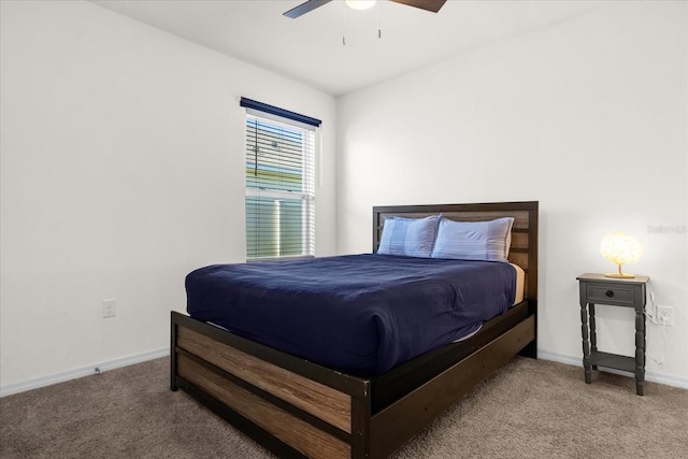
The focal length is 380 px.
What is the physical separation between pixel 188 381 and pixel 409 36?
2.95m

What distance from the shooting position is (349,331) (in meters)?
1.37

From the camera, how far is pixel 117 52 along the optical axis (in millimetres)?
2752

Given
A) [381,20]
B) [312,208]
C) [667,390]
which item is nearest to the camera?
[667,390]

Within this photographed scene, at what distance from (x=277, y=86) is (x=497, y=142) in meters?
2.17

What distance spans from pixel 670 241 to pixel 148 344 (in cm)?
371

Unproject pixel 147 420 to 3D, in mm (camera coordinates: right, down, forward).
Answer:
(-1002, 977, 1938)

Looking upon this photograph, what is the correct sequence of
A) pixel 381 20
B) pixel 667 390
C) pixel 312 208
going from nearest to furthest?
pixel 667 390 < pixel 381 20 < pixel 312 208

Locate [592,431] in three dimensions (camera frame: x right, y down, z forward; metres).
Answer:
(1.20, 0.98, 1.83)

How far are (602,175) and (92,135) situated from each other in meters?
3.57

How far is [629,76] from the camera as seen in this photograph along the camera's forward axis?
101 inches

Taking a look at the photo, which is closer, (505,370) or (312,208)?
(505,370)

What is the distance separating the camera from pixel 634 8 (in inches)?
99.9

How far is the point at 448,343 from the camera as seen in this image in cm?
181

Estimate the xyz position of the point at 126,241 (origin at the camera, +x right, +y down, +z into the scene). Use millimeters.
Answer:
(-1606, 87, 2799)

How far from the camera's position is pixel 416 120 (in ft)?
12.3

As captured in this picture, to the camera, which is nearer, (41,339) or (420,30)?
(41,339)

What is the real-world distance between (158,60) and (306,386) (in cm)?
277

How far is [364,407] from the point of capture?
50.3 inches

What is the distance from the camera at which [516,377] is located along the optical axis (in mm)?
2502

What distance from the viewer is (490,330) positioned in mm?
2240

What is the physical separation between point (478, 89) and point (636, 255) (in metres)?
1.78
